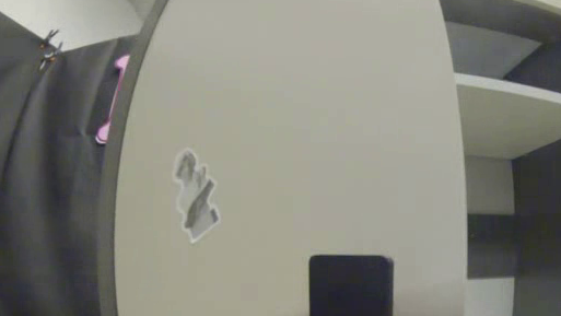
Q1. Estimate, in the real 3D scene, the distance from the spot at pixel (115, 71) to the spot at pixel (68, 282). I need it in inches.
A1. Just about 11.0 in.

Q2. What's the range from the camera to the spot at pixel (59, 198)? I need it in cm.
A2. That's 34.7 cm.

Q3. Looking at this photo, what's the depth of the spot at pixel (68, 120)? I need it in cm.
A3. Its depth is about 37.5 cm.

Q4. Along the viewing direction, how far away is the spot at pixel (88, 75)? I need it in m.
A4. The depth is 0.392 m.

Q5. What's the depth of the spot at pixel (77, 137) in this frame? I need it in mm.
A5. About 369 mm from the camera.

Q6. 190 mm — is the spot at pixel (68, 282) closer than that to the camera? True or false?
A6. false

